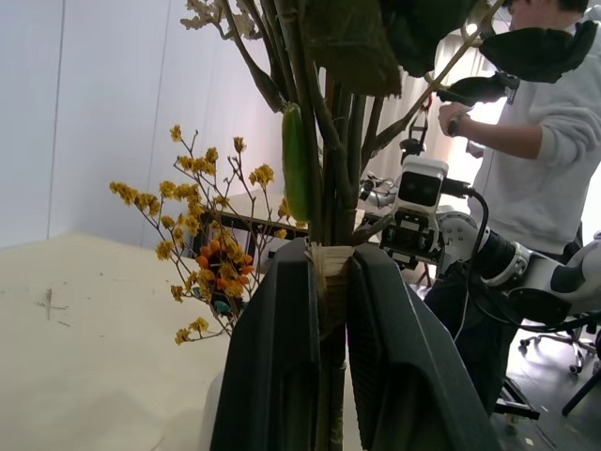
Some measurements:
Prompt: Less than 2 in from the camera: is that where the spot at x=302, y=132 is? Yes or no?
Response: no

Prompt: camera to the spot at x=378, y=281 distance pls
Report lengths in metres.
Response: 0.075 m or so.

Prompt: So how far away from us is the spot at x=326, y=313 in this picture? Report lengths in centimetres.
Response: Its depth is about 8.7 cm.

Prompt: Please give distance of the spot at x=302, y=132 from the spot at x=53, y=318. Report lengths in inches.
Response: Around 21.5 in.

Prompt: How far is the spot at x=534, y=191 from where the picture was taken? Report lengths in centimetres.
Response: About 105.4 cm from the camera.

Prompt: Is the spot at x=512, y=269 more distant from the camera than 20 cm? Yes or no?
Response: yes

